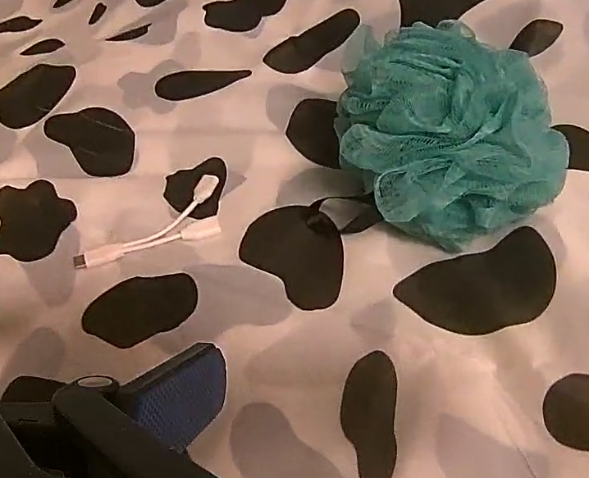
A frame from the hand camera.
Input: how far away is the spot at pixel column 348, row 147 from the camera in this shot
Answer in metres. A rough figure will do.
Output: The camera is 0.29 metres from the spot at pixel column 348, row 147.
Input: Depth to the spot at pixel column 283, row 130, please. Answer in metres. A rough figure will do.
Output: About 0.40 metres.
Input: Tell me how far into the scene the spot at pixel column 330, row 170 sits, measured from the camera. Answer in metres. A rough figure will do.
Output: It's about 0.38 metres away.
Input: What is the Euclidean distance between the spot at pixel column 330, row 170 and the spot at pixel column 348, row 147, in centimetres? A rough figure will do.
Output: About 8 centimetres.
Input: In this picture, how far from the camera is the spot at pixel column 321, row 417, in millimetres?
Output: I'd estimate 258 millimetres.
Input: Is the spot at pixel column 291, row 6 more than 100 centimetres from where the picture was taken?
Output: No.
